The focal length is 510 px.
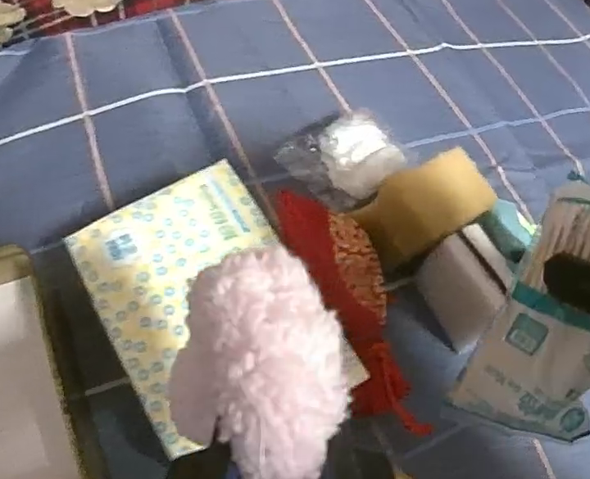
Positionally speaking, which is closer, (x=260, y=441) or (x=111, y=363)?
(x=260, y=441)

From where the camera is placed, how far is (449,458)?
0.249m

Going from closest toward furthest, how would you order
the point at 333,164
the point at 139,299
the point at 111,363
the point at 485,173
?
1. the point at 139,299
2. the point at 111,363
3. the point at 333,164
4. the point at 485,173

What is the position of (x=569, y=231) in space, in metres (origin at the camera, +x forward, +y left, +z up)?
(0.182, -0.112, 0.005)

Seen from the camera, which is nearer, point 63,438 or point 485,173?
point 63,438

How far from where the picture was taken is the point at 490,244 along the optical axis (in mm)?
259

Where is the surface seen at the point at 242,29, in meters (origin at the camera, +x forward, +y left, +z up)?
(0.384, 0.041, 0.174)

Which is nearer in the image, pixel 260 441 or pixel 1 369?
pixel 260 441

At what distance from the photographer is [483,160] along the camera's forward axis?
35.8cm

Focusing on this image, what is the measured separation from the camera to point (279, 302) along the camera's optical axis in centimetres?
10.7

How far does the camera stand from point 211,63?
35.8 centimetres

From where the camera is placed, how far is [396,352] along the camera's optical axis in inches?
10.78

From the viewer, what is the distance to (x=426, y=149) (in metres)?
0.352

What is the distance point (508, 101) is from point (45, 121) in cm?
37.2

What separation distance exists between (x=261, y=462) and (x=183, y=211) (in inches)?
6.27

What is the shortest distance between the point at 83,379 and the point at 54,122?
0.181 m

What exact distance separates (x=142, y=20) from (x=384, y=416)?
0.351 metres

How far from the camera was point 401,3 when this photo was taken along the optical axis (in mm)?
442

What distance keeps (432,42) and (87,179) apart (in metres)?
0.317

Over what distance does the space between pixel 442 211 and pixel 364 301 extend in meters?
0.069

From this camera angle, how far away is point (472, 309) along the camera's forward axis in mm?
254

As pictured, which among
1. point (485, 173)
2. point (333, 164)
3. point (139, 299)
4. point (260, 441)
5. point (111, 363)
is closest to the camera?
point (260, 441)

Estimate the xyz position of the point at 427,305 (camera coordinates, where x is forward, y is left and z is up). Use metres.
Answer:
(0.291, -0.080, -0.039)
